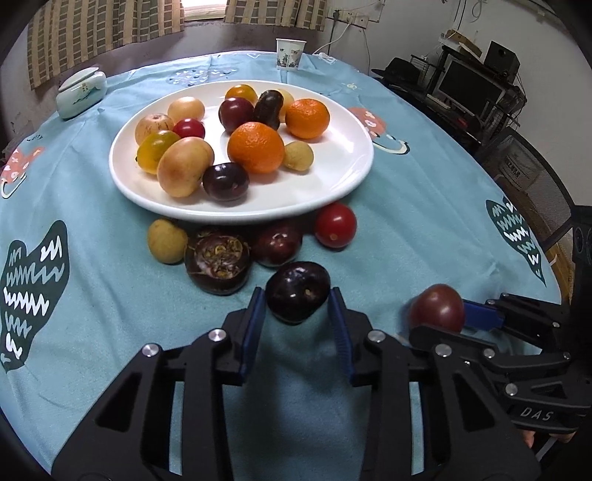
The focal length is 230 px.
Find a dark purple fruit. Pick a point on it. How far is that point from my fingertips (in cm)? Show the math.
Where the fingertips would meet: at (295, 294), depth ≈ 13.1 cm
Dark purple fruit: at (299, 288), depth ≈ 10.9 cm
Forward = object depth - fingertip depth = 10.9 - 13.1 = -2.2 cm
Right of the fingertips ≈ 0.2 cm
Down from the fingertips ≈ -0.9 cm
Distance = √(forward² + right² + down²) = √((-2.2)² + 0.2² + (-0.9)²) = 2.4 cm
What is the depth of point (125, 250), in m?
0.13
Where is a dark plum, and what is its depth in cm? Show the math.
Position in the image: (278, 244)
Edge pixels: (252, 257), (301, 232)
Apparent size = √((301 - 252)² + (257 - 232)²) = 55 px
True size ≈ 3.2 cm
Distance = focal length · true size / apparent size = 230 · 3.2 / 55 = 13.4 cm
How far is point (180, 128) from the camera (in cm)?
17.2
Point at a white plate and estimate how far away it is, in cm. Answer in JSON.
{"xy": [344, 152], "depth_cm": 21.7}
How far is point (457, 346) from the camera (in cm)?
8.5
